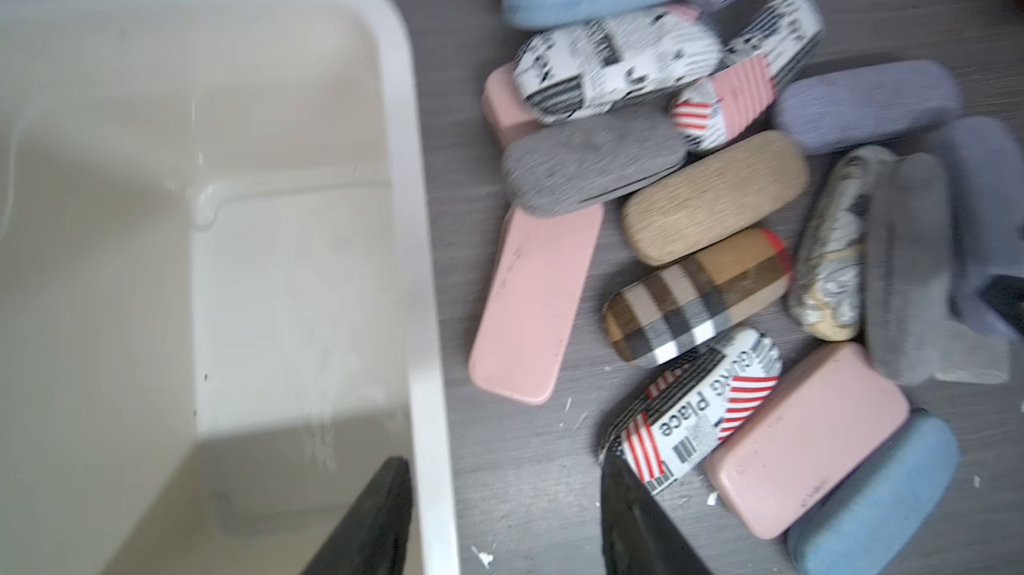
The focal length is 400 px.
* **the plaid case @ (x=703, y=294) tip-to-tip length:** 16 centimetres.
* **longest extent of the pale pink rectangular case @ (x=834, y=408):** 16 centimetres.
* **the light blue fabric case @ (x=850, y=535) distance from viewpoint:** 30 centimetres.
